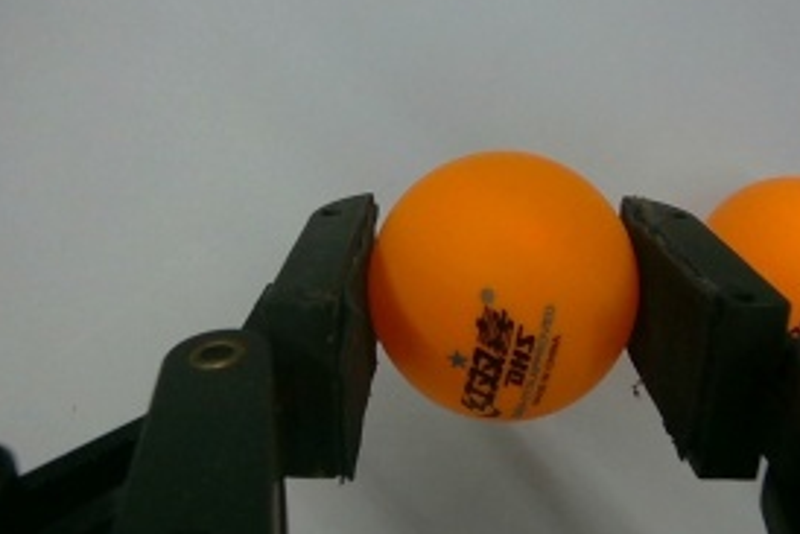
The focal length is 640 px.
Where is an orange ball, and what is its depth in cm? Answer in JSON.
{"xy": [503, 287], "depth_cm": 6.6}
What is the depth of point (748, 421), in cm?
7.1
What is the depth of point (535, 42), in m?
0.192
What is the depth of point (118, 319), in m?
0.155
